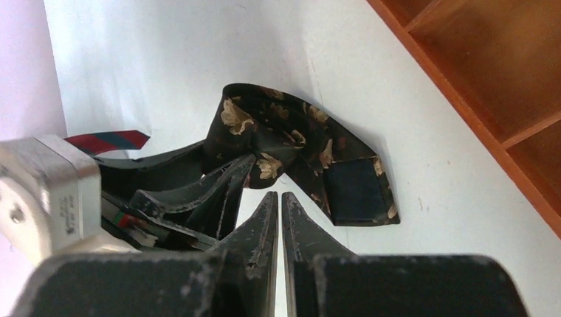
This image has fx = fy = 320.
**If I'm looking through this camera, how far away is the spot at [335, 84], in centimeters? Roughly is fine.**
27 cm

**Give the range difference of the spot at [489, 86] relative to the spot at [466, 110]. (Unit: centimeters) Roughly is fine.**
3 cm

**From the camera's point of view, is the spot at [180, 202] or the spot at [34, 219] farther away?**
The spot at [180, 202]

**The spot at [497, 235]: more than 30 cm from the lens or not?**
No

